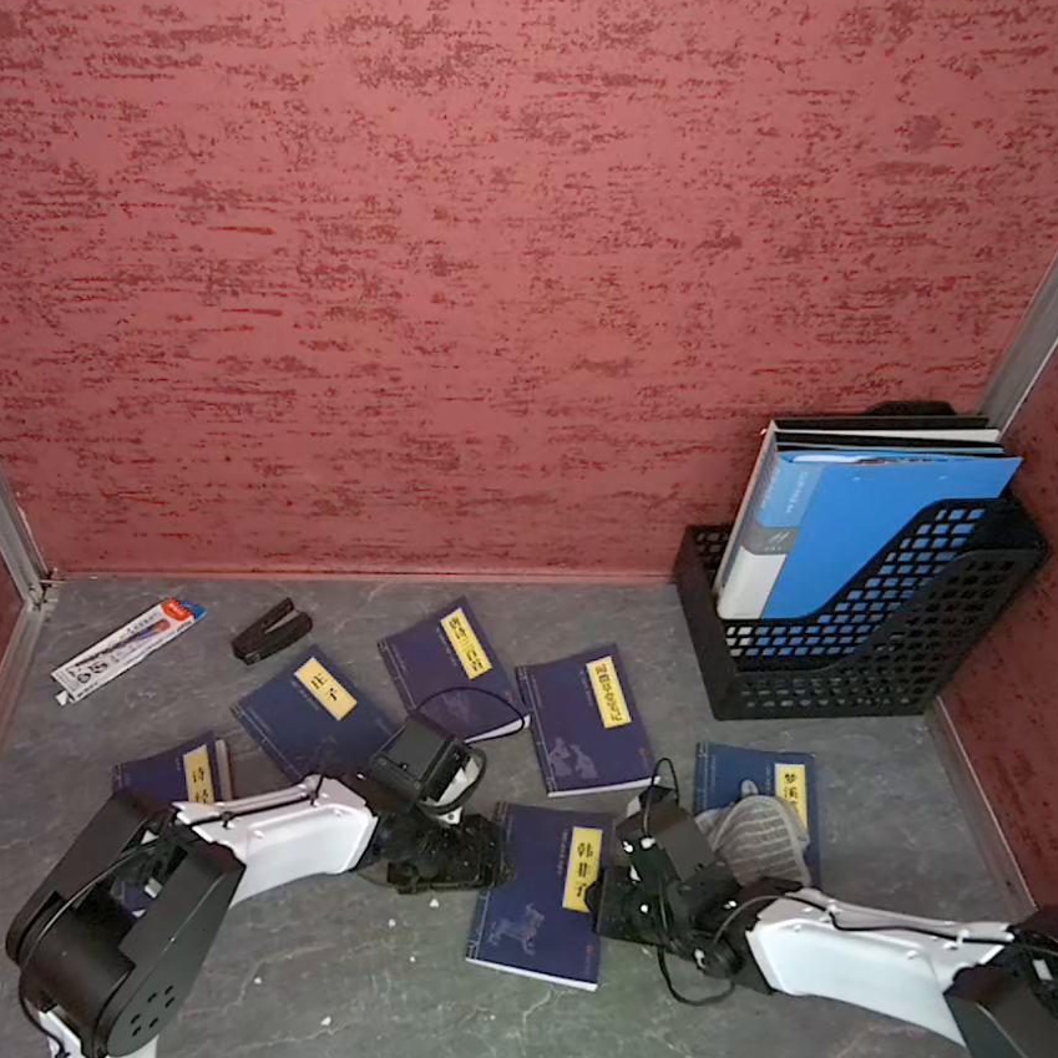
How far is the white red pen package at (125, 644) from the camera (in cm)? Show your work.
Opposite edges: (55, 689), (195, 600)
Physical size ≈ 20.7 cm
Size in the image = √((195 - 55)² + (689 - 600)²) = 166 px
Focal length ≈ 900 px
Distance = focal length × physical size / size in the image = 900 × 20.7 / 166 = 112.2 cm
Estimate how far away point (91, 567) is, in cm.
126.9
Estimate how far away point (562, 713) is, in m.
1.08
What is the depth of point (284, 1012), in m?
0.87
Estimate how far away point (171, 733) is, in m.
1.07
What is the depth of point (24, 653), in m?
1.19
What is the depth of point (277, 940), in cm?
91.4
